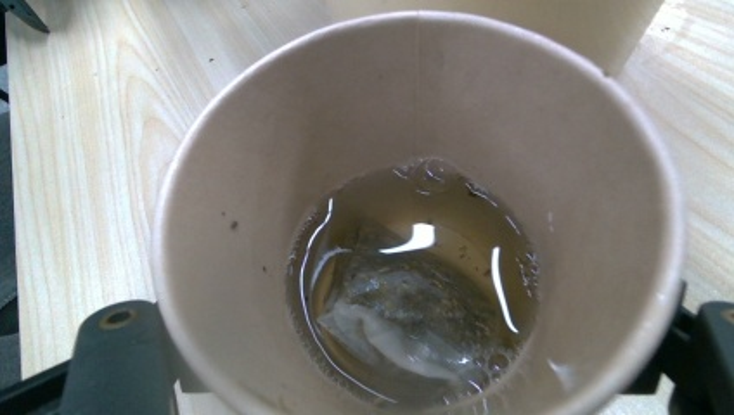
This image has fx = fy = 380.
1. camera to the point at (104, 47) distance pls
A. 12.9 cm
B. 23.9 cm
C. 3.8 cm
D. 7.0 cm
B. 23.9 cm
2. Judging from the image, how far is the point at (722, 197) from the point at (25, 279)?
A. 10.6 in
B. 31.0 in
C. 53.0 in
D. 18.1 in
A. 10.6 in
